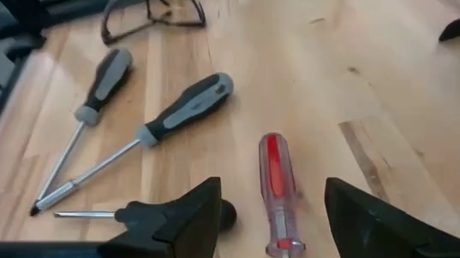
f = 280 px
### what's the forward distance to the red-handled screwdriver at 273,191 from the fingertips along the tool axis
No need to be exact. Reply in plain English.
7 centimeters.

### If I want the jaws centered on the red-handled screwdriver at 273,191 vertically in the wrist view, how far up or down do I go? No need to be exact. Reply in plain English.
A correction of 5 centimeters down.

